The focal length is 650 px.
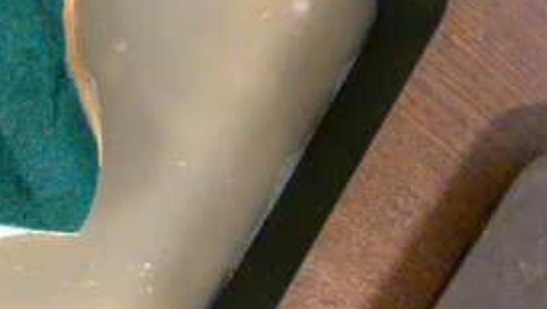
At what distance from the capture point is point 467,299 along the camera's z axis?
1.031 feet

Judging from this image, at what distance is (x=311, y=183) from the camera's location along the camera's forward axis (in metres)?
0.257

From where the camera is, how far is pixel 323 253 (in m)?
0.285

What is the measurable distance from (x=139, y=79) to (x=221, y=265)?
0.264 feet

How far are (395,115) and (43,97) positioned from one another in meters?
0.159

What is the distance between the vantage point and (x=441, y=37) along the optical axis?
309 mm

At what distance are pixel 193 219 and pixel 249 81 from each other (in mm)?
60

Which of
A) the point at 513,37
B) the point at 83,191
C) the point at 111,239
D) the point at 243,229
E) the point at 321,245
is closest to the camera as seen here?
the point at 83,191

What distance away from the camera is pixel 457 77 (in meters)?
0.313

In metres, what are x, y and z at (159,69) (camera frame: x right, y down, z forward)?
(-0.045, -0.033, 0.251)

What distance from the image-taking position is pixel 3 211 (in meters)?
0.197

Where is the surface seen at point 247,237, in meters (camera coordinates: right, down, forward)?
(-0.011, 0.034, 0.265)

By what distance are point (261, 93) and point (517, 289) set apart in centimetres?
16.1

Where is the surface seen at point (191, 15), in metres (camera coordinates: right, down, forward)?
(-0.033, -0.054, 0.256)

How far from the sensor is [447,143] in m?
0.311

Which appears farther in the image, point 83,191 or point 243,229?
point 243,229

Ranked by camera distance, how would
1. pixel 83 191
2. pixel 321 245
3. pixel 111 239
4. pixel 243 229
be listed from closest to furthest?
pixel 83 191 < pixel 111 239 < pixel 243 229 < pixel 321 245

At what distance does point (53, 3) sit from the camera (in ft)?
0.668

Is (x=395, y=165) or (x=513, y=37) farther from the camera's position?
(x=513, y=37)

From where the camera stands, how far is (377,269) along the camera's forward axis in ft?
0.971

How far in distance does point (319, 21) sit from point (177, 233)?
0.105 meters

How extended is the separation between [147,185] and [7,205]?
0.062m
